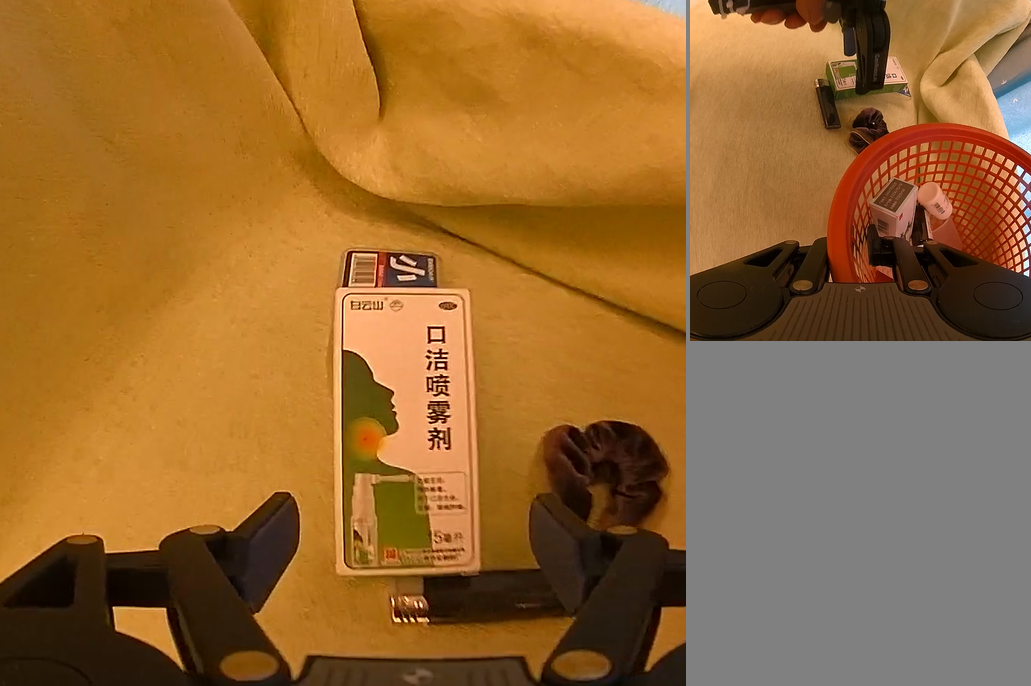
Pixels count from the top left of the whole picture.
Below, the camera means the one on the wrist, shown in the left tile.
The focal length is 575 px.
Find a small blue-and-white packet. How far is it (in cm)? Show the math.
Location: (391, 268)
Endpoints: (345, 269), (437, 269)
Span in pixels = 437 − 345 = 92 px
True span ≈ 4.9 cm
Distance = focal length × true span ÷ span in pixels = 575 × 4.9 ÷ 92 = 30.6 cm
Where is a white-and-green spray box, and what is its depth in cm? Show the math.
Location: (405, 432)
Endpoints: (404, 288), (408, 574)
Span in pixels = √((408 − 404)² + (574 − 288)²) = 286 px
True span ≈ 11.4 cm
Distance = focal length × true span ÷ span in pixels = 575 × 11.4 ÷ 286 = 22.9 cm
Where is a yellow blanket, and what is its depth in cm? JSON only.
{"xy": [52, 226], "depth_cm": 20.4}
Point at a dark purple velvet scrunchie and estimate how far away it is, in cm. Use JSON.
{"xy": [614, 469], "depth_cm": 24.1}
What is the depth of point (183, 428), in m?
0.26
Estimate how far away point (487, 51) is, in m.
0.26
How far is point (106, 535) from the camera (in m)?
0.23
